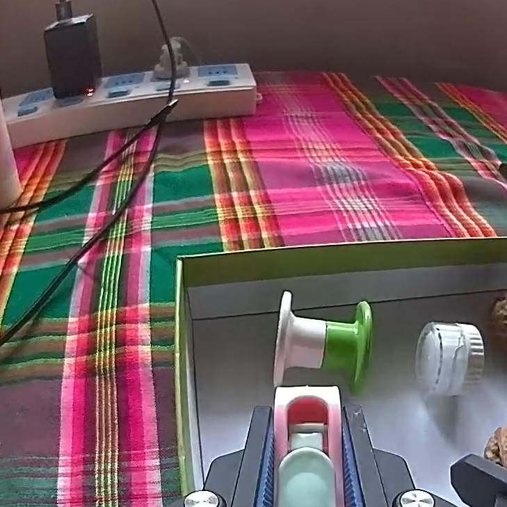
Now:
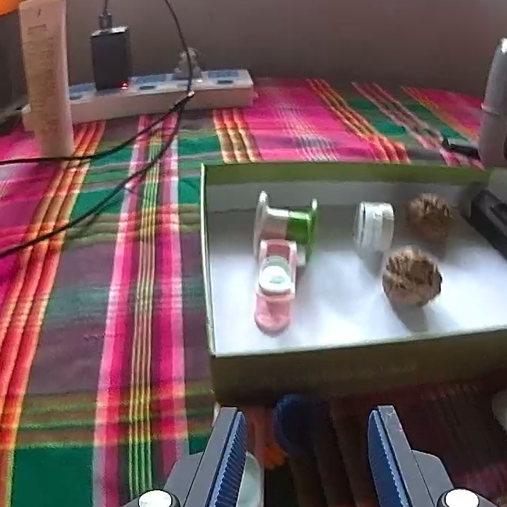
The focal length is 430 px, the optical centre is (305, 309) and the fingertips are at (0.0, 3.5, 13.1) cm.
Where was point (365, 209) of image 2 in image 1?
[440, 337]
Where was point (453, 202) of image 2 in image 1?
out of view
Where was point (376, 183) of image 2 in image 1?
[442, 267]
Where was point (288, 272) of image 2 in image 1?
[329, 474]
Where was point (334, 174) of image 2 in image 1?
[386, 259]
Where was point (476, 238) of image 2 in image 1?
out of view
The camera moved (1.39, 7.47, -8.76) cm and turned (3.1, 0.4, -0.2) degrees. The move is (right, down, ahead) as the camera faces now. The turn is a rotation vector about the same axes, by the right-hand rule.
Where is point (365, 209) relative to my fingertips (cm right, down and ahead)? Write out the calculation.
Same point in image 1: (440, 337)
Lens distortion: small
Without the rotation = (440, 337) rotated by (-3.1, -0.4, 0.2) degrees = (437, 361)
Shift in y = 361 - 209 = 152 px
Pixels from centre = 361 - 309 = 52 px
Depth = (focal length * move down - pixels from centre * move ahead) / shift = (430 * 7.47 - 52 * (-8.76)) / 152 = (3212.1 - (-455.52)) / 152 = 3667.62 / 152 = 24.1 cm
Right of the camera: about 3.4 cm
Down from the camera: about -5.8 cm
Offset = (right, down, depth) - fingertips = (3.4, -5.8, 24.1) - (0.0, 3.5, 13.1) = (3.4, -9.3, 11.0) cm
Would closing now pinch that exact spot? no
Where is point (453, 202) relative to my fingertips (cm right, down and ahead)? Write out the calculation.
Same point in image 1: out of view, so can't triangulate
Depth by eye: about 29.1 cm
Right of the camera: about 10.7 cm
Down from the camera: about -7.8 cm
Offset = (right, down, depth) - fingertips = (10.7, -7.8, 29.1) - (0.0, 3.5, 13.1) = (10.7, -11.3, 16.0) cm
Would closing now pinch that exact spot? no
